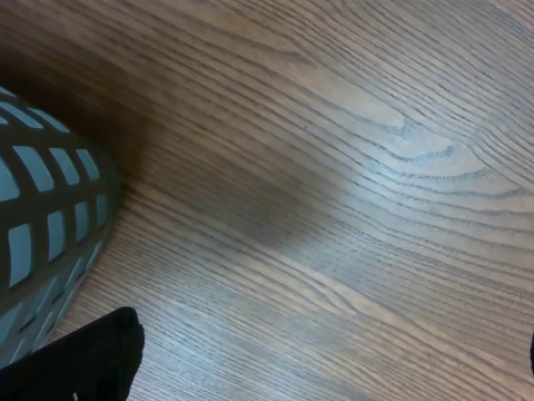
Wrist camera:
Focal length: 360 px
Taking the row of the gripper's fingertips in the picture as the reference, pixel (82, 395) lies below it.
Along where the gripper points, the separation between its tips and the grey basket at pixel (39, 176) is 0.06m.
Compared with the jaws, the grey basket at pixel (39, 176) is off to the left.
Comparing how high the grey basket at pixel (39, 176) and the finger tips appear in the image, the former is higher.
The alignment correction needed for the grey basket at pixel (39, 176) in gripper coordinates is 0.11m to the left and 0.02m up.
